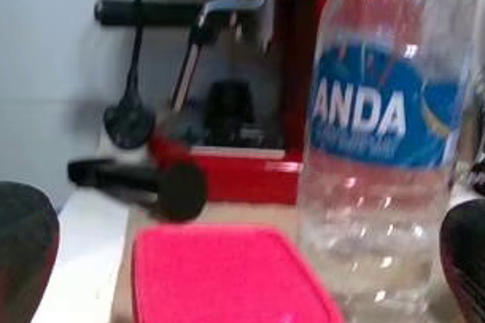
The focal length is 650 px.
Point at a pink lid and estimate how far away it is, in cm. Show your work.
Location: (221, 293)
Endpoints: (132, 295), (328, 295)
Apparent span = 328 - 132 = 196 px
Real span ~ 6.5 cm
Distance = focal length * real span / apparent span = 650 * 6.5 / 196 = 21.6 cm
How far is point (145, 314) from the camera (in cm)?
20.5
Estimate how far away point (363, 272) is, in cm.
27.0
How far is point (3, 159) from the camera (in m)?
0.708
